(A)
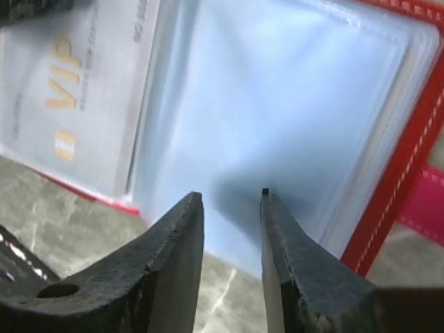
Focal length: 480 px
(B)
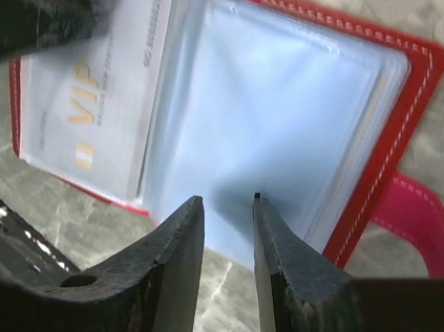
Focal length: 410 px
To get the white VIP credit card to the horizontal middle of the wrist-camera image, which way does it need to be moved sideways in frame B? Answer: Right
